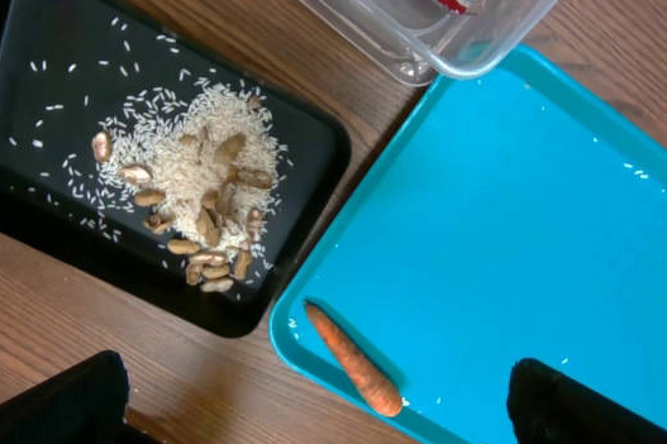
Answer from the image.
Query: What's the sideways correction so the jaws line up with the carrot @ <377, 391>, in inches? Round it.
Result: 2 in right
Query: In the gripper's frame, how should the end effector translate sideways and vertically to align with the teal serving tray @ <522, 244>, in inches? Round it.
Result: 6 in right, 3 in down
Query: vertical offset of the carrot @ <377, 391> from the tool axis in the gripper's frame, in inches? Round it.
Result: 8 in down
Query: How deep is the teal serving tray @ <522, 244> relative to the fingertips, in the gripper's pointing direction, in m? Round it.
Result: Around 0.22 m
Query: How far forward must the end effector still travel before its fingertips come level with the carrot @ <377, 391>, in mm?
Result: Around 179 mm
